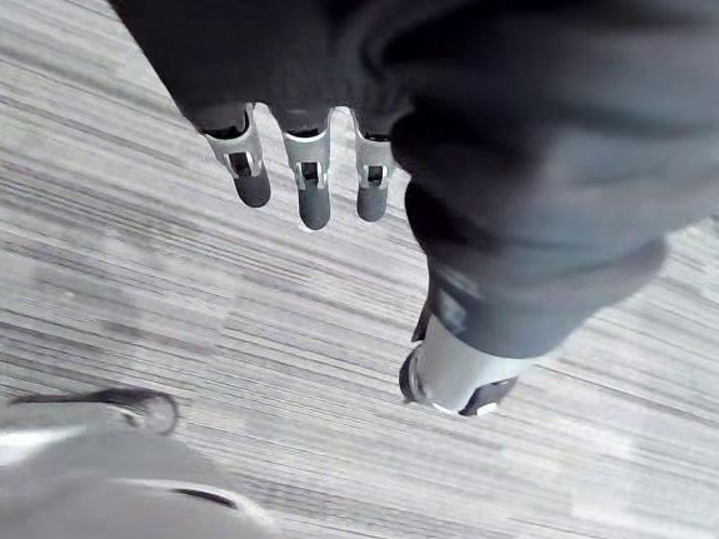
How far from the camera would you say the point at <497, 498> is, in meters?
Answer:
0.556 m
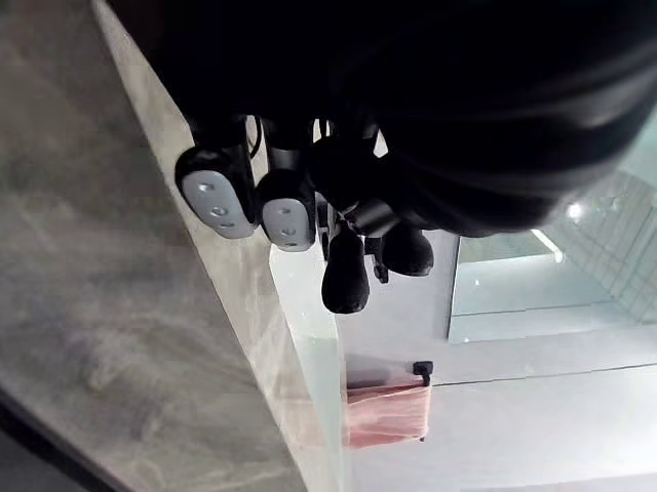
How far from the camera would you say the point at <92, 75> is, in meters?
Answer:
0.088 m
